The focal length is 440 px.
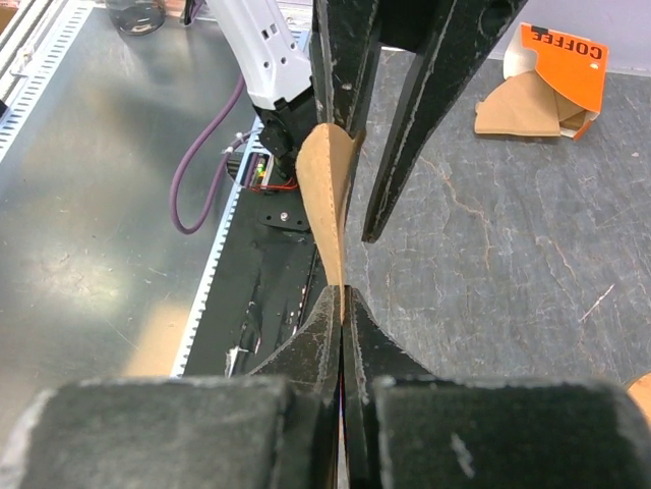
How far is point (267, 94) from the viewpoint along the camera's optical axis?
0.44 metres

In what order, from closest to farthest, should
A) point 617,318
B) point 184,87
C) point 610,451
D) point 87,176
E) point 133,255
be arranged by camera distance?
point 610,451
point 617,318
point 133,255
point 87,176
point 184,87

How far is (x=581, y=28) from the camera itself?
65.5 cm

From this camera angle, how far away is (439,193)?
0.57 metres

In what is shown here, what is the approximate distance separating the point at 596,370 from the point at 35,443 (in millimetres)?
556

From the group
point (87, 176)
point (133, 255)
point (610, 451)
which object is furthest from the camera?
point (87, 176)

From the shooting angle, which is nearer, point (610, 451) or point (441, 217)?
point (610, 451)

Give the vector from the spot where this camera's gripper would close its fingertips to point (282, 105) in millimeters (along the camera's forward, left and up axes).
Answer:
(302, 50, 160)

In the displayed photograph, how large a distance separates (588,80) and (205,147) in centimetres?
52.9

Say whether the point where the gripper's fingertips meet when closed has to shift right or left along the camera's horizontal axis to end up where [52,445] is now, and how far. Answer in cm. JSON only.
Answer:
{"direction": "left", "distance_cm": 2.5}

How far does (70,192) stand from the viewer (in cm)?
60.9

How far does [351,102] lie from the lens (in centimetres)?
12.8

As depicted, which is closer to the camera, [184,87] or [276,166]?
[276,166]

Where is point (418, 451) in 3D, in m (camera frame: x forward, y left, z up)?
(0.031, -0.007, -0.015)

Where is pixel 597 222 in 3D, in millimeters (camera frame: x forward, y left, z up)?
(540, -348, 28)

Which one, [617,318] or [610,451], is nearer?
[610,451]

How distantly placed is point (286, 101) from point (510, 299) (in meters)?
0.34

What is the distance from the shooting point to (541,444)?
3.0cm

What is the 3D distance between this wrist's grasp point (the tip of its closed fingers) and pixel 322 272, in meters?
0.39

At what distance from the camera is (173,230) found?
57.4 cm

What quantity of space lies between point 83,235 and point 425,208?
0.44 metres

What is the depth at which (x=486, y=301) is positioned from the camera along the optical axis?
50.9 cm

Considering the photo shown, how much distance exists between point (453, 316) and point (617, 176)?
0.30m

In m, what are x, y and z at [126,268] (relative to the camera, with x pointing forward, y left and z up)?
(0.557, 0.246, -0.030)

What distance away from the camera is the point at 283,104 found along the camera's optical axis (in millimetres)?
451

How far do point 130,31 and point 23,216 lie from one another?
34.6cm

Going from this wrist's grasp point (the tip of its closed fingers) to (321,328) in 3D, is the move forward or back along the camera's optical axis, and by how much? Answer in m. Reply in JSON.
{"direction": "back", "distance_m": 0.045}
